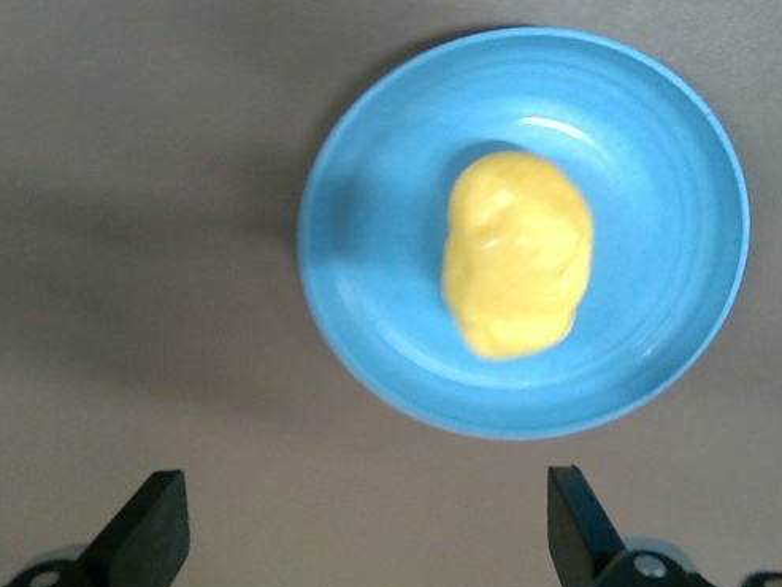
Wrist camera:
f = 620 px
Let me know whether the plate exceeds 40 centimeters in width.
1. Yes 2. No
2
